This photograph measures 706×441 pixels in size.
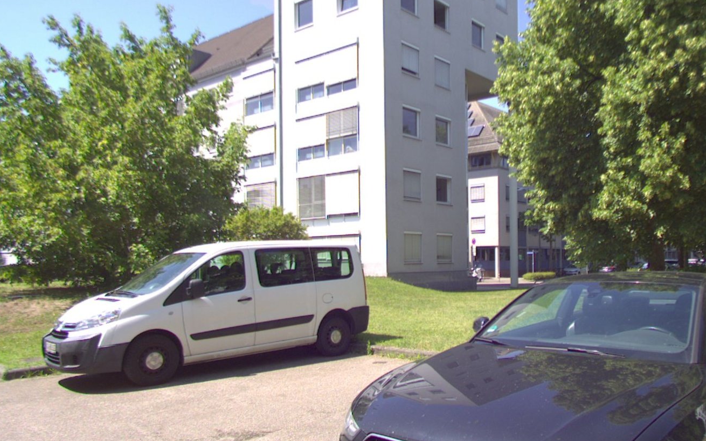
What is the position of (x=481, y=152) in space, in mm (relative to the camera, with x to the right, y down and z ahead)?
(12482, -6352, 51628)

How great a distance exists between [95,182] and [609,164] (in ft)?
41.8

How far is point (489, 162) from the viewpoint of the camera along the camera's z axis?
58.2m

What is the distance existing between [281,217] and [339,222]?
3.96 m

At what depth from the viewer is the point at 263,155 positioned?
30949mm

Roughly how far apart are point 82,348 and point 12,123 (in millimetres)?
11550

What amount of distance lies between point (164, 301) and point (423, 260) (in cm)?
2086

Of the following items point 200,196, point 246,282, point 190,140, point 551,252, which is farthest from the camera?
point 551,252

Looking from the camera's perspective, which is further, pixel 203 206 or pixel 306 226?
pixel 306 226

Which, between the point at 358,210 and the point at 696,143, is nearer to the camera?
the point at 696,143

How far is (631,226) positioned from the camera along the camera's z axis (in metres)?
10.5

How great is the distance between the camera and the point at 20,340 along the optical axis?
35.8 ft

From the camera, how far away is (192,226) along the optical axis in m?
14.9

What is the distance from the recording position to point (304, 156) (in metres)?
29.8

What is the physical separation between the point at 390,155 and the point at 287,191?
674cm

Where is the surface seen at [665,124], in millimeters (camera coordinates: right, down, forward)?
(6058, -1825, 10069)

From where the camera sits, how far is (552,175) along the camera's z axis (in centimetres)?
1174

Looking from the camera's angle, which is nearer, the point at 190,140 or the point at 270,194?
the point at 190,140

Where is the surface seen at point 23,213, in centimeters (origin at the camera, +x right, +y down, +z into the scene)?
(-921, -15, 1605)

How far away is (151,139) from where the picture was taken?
1541 cm

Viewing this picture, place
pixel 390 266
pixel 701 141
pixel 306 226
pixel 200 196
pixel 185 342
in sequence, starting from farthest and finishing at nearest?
pixel 306 226
pixel 390 266
pixel 200 196
pixel 701 141
pixel 185 342

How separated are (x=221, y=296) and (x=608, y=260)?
28.4 ft

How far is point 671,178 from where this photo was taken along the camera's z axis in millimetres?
9281
